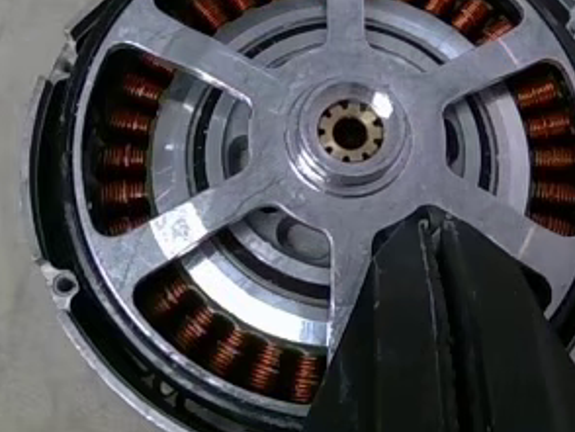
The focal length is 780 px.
Along the camera's viewing axis, the surface at [574, 81] is 11.2cm out.
Of the surface at [411, 343] and the surface at [251, 333], the one in front from the camera's view is the surface at [411, 343].
The vector from the surface at [517, 171] to the surface at [574, 81] has a length of 1.7cm.
Seen from the camera, the surface at [87, 237] lies at a depth of 10.6cm.
In camera coordinates, the surface at [245, 63] has a depth of 11.1cm.
The distance from the camera to the surface at [517, 171] is 11.1cm.
The camera depth at the surface at [8, 388] is 12.0cm.
